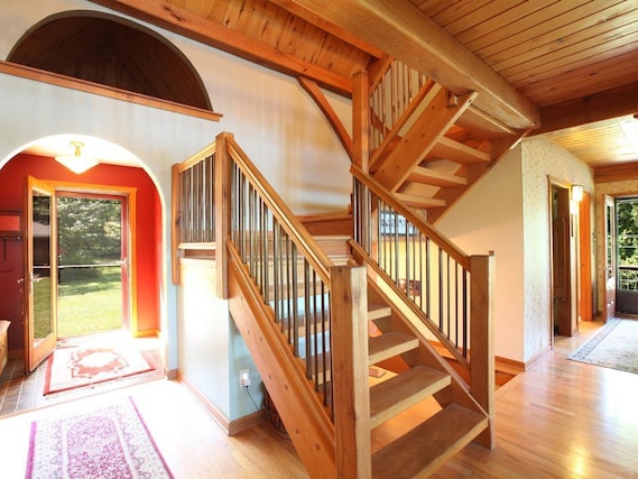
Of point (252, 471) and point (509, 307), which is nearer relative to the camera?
point (252, 471)

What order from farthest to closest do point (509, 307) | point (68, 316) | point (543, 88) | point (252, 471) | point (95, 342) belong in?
point (68, 316) → point (95, 342) → point (509, 307) → point (543, 88) → point (252, 471)

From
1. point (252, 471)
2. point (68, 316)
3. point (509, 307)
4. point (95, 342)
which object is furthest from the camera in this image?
point (68, 316)

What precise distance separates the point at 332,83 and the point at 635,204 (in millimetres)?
5671

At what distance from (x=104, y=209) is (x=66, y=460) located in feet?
16.7

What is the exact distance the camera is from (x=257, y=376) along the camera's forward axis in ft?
8.28

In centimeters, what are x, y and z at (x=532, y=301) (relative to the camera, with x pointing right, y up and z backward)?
(235, -68, -356)

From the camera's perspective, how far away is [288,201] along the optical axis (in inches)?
163

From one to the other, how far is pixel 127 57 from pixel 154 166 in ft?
6.49

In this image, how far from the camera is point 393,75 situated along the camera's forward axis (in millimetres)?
3534

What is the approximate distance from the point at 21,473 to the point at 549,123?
4.77m

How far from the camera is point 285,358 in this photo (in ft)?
5.91

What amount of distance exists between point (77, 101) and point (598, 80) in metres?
4.25

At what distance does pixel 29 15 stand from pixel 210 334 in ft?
9.59

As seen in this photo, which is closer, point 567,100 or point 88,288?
point 567,100

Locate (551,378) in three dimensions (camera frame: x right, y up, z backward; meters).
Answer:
(2.25, -1.35, -3.13)

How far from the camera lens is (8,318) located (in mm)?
3860

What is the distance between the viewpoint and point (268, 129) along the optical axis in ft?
13.1

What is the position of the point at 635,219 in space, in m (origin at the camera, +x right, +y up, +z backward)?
(5.54, 0.35, -5.62)

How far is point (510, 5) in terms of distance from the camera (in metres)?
1.76

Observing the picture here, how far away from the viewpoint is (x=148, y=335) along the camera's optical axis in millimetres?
4893

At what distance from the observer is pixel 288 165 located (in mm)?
4156

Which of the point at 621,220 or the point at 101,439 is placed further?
the point at 621,220
